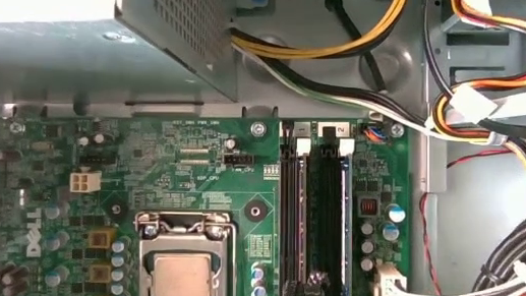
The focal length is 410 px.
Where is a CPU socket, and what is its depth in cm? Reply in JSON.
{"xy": [183, 258], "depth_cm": 20.8}
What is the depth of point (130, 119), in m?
0.217
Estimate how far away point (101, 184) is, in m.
0.216
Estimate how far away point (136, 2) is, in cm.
8.2
